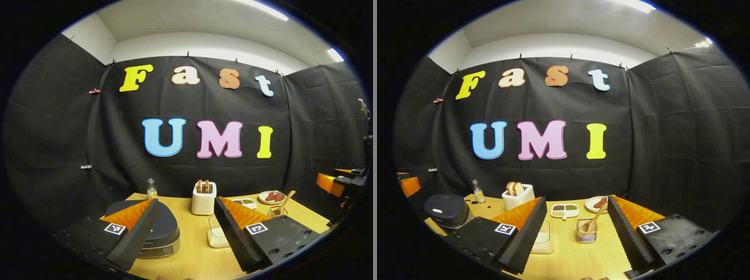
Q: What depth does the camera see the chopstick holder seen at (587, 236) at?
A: 328 millimeters
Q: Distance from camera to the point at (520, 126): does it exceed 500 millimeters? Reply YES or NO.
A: YES
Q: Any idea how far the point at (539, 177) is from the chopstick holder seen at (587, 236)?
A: 638 millimeters
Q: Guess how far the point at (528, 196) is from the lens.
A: 647 millimeters
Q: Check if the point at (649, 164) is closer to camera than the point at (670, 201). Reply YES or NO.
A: NO
